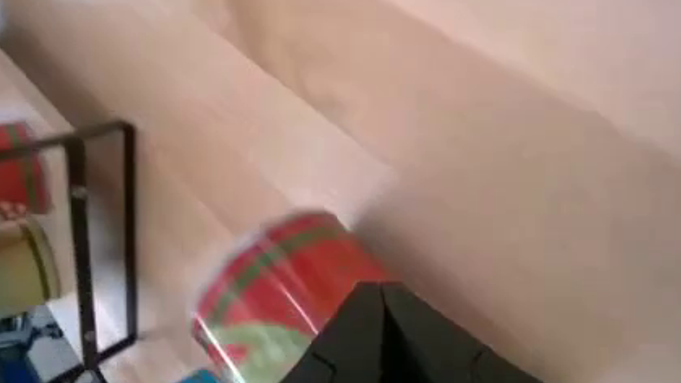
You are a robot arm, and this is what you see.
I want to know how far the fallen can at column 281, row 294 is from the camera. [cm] ~15 cm
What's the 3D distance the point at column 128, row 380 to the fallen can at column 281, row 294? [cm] ~40 cm
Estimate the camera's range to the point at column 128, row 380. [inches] ~19 in
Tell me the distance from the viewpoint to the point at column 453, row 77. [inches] ~6 in
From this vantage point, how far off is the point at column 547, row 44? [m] ~0.13 m
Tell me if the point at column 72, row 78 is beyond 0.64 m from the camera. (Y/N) N
